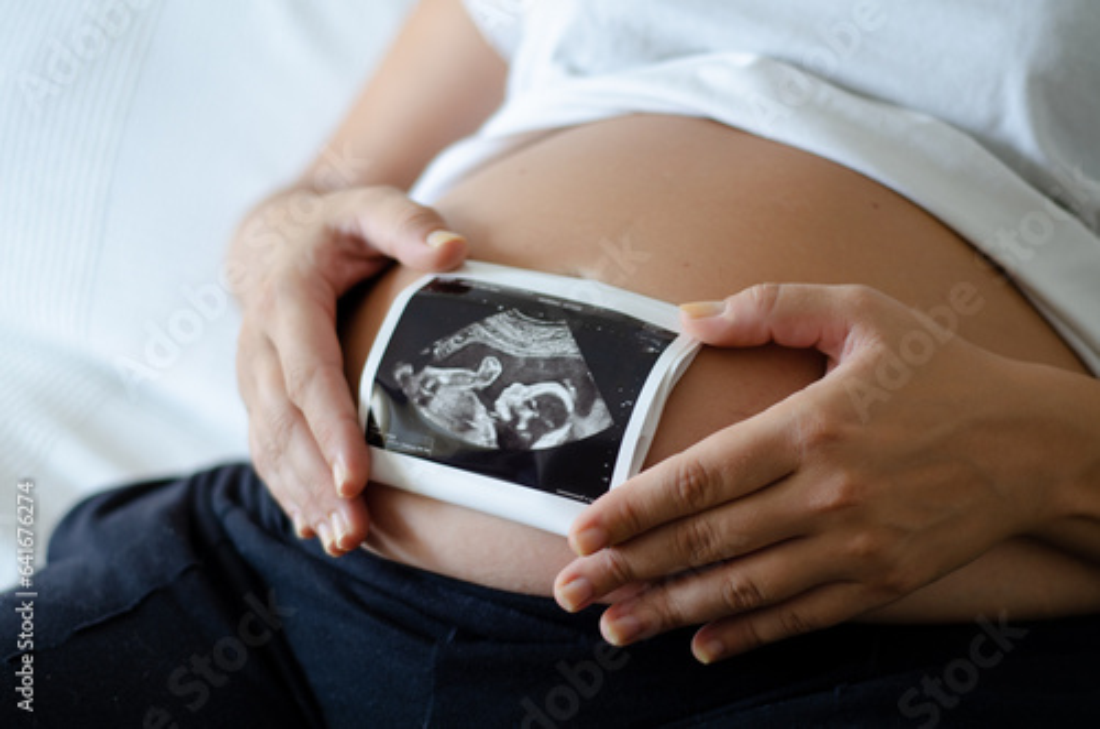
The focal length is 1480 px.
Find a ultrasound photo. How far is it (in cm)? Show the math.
Location: (511, 384)
Edge pixels: (375, 375), (639, 393)
Size in the image = √((639 − 375)² + (393 − 375)²) = 265 px
True size ≈ 8.8 cm
Depth = focal length × true size ÷ size in the image = 1480 × 8.8 ÷ 265 = 49.1 cm
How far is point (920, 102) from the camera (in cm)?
56.4
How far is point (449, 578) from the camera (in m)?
0.513
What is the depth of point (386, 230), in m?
0.541
